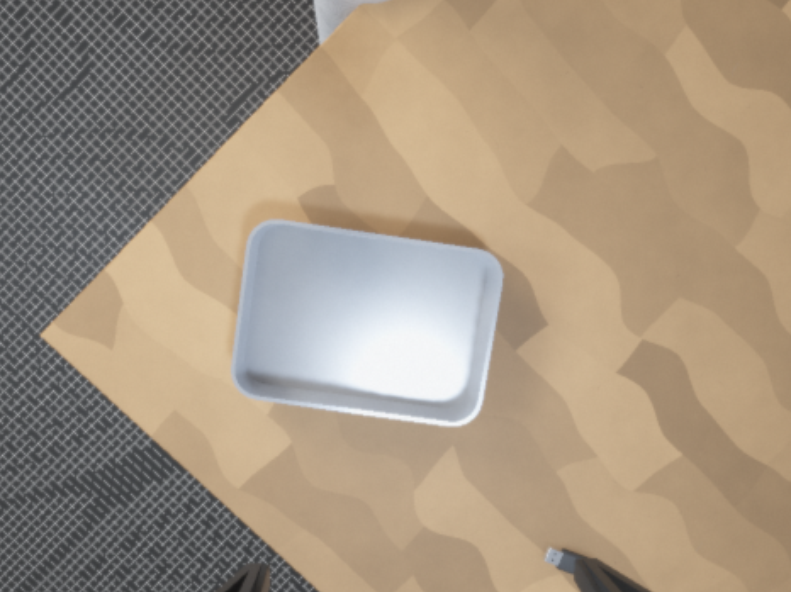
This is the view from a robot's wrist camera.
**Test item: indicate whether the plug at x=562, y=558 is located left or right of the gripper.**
right

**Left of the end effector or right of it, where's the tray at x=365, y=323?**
left

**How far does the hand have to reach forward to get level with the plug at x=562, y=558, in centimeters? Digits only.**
29.4

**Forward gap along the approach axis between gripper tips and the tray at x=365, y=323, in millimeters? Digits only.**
304

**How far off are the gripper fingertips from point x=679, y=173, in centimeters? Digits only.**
40.8

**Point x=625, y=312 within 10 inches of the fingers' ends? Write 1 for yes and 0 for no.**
0

